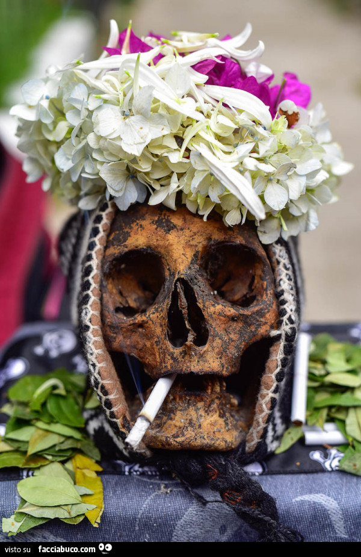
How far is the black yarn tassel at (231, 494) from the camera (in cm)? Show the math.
Opposite edges: (182, 453), (302, 541)
True size ≈ 8.4 cm
Size in pixels = sqrt((302 - 182)^2 + (541 - 453)^2) = 149 px
Focal length ≈ 1150 px
Distance = focal length * true size / size in pixels = 1150 * 8.4 / 149 = 64.8 cm
